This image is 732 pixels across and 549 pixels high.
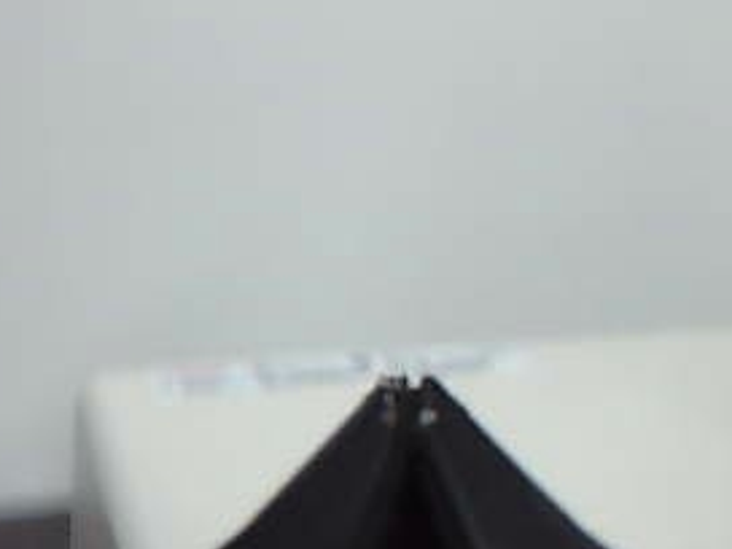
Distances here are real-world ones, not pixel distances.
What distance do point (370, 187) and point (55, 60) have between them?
0.205 m

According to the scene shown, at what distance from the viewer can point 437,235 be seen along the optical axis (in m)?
0.790

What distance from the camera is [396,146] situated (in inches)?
29.91

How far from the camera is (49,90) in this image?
2.249ft

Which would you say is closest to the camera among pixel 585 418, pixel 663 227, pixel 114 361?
pixel 585 418

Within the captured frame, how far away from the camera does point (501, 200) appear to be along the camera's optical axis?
2.607 feet

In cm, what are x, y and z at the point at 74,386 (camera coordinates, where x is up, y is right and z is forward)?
(-6.6, -17.5, 75.1)

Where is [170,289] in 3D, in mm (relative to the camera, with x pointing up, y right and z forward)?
(-8, -118, 746)

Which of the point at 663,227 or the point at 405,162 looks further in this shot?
the point at 663,227

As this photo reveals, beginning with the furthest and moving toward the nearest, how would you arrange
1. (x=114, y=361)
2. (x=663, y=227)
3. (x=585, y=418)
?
(x=663, y=227) → (x=114, y=361) → (x=585, y=418)

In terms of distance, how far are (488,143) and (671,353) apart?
28.7 cm

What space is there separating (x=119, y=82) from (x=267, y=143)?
9.5 centimetres

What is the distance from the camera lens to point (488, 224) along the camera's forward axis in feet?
2.621

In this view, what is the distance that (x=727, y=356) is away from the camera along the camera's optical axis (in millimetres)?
520

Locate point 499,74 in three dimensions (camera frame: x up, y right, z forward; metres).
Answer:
(0.127, 0.084, 0.763)

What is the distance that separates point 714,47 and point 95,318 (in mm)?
438

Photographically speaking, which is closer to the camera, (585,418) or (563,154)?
(585,418)

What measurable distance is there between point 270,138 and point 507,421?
0.340 m

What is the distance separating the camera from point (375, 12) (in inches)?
28.57

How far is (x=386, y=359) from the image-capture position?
49.6cm

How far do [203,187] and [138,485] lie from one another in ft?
1.230

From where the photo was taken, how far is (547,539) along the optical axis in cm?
9.5

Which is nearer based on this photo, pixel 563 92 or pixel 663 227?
pixel 563 92
